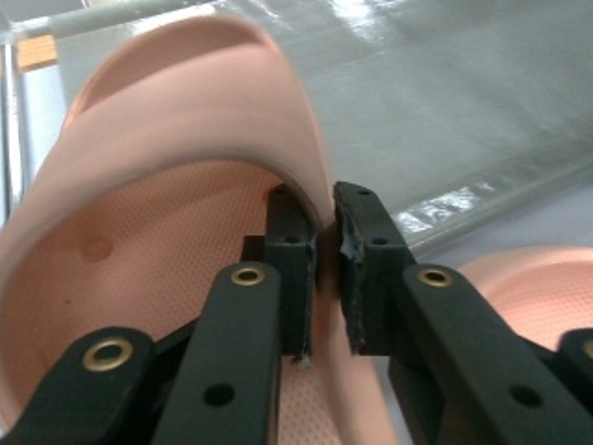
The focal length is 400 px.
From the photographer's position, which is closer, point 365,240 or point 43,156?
point 365,240

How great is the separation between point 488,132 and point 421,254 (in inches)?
3.40

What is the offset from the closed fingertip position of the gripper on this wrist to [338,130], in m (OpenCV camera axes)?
(0.013, -0.051, 0.103)

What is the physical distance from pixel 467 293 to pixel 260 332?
0.122 feet

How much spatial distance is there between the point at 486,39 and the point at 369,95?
0.319 feet

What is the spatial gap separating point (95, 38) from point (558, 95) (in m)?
0.293

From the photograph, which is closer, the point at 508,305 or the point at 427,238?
the point at 508,305

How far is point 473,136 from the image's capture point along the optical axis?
0.688 feet

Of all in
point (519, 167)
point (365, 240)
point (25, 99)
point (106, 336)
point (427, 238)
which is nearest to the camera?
point (106, 336)

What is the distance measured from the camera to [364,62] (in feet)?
0.816

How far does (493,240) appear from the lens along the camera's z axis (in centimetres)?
17.6

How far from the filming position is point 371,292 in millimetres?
83

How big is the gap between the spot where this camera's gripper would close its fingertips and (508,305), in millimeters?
63

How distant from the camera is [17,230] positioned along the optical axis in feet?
0.285

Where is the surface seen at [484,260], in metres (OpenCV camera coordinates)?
(0.060, 0.012, 0.129)

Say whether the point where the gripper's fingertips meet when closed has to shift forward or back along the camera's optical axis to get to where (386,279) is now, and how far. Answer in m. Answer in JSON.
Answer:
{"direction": "back", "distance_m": 0.029}

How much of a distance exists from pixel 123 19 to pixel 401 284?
29.2cm

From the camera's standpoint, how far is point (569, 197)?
18.9 centimetres

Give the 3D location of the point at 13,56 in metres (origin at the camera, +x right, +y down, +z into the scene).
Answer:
(-0.185, -0.109, 0.260)

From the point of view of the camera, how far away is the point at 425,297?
0.069 meters

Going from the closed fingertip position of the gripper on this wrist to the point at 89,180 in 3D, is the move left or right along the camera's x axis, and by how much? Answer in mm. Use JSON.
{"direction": "left", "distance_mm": 54}

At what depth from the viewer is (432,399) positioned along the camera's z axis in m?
0.067

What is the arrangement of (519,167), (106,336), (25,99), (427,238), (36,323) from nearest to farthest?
1. (106,336)
2. (36,323)
3. (427,238)
4. (519,167)
5. (25,99)

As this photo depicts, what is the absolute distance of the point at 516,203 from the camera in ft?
0.601

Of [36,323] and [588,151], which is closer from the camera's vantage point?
[36,323]

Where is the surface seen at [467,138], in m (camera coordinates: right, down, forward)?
(0.089, -0.044, 0.209)

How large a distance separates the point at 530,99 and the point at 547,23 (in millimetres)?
87
